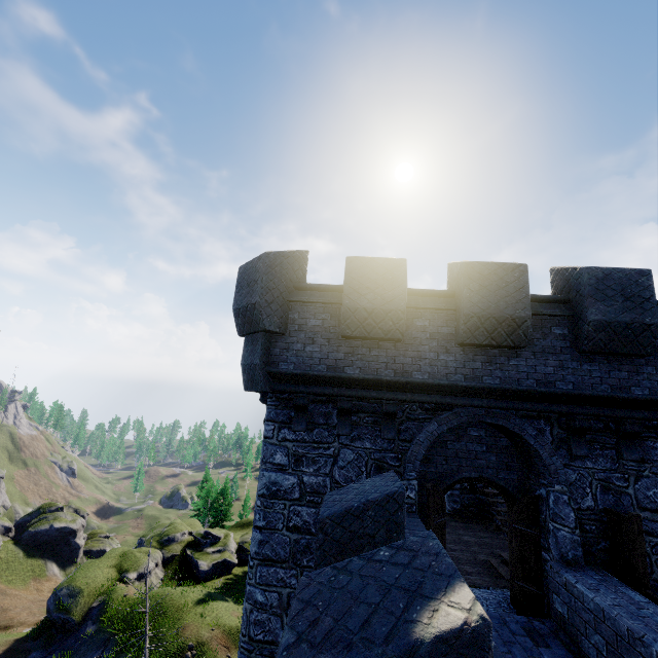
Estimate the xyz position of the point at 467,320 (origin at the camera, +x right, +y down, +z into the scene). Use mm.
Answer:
(2919, -184, 6945)

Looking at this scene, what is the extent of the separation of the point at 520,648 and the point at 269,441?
576 centimetres

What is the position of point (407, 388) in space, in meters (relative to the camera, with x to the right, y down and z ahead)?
(1.72, 1.30, 7.21)

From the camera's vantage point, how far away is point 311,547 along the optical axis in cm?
700

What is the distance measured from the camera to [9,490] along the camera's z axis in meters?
72.6

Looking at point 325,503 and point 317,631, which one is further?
point 325,503

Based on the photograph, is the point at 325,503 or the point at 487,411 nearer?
the point at 325,503

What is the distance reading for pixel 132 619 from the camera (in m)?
19.2

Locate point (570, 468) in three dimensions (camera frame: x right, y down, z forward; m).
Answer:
(5.14, 2.97, 7.01)

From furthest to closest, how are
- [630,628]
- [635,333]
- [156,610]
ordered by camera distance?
[156,610]
[635,333]
[630,628]

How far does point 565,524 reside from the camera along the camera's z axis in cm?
661

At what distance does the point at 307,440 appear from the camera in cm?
750

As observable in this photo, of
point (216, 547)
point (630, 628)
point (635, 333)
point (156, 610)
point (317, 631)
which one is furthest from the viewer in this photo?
point (216, 547)

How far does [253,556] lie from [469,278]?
7.61 m

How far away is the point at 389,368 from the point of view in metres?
7.27

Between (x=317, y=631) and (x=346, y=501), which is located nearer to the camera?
(x=317, y=631)

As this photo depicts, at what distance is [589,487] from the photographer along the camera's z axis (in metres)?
6.90

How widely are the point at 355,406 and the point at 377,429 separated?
2.32 ft

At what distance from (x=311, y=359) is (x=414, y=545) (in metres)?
4.84

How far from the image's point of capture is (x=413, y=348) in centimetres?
734

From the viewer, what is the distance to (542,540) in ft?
23.5

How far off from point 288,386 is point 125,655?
21.0 metres

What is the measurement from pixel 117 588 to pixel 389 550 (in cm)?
2905
